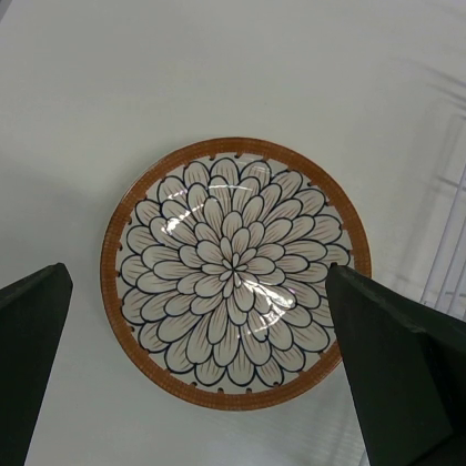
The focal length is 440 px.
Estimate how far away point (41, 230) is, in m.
0.35
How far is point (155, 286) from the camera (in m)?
0.34
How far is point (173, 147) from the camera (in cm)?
36.7
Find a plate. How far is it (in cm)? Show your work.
Location: (226, 236)
Opposite edges: (186, 400), (277, 144)
Size in the image = sqrt((277 - 186)^2 + (400 - 144)^2) = 272 px
Physical size ≈ 20.7 cm
Depth = focal length * physical size / size in the image = 440 * 20.7 / 272 = 33.5 cm
